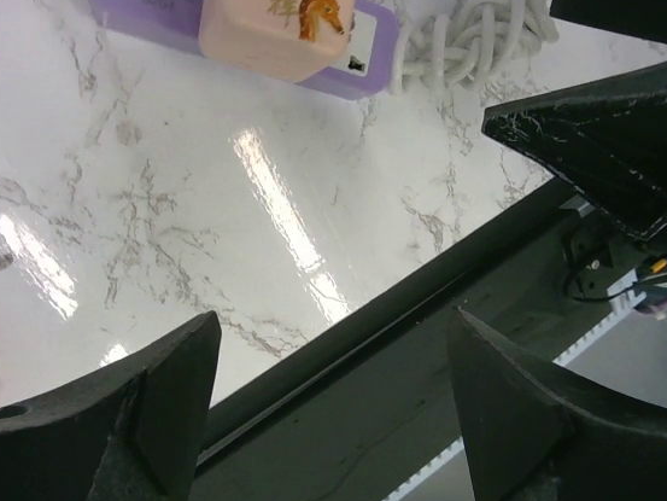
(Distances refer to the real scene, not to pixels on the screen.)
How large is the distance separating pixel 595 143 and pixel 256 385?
0.793 ft

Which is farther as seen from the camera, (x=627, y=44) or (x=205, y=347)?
(x=627, y=44)

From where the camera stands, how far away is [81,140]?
250mm

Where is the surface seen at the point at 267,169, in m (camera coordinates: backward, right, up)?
(-0.292, -0.041, 0.049)

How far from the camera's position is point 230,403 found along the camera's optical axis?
1.014 ft

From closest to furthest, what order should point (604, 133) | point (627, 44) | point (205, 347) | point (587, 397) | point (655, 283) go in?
1. point (587, 397)
2. point (205, 347)
3. point (604, 133)
4. point (627, 44)
5. point (655, 283)

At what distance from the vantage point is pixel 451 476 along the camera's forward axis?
0.393 metres

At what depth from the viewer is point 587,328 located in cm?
42.8

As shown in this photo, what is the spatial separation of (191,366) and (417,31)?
269 millimetres

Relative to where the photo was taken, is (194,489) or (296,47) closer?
(296,47)

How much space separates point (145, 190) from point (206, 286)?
0.219ft

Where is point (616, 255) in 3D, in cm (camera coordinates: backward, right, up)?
(-41.6, 25.2, -0.4)

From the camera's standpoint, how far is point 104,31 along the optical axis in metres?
0.247

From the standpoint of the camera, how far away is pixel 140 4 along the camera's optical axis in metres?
0.224

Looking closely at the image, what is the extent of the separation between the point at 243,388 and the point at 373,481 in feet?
0.441

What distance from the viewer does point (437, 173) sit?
13.43 inches

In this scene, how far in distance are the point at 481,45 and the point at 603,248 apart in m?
0.222

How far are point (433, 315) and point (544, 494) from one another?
11.15 inches

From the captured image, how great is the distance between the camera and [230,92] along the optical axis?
0.276m

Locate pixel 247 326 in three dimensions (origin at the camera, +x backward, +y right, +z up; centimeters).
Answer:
(-30.4, -5.5, -4.9)

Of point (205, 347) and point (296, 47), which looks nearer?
point (205, 347)

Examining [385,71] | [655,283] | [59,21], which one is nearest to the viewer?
[59,21]

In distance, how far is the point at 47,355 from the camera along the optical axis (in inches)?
10.25
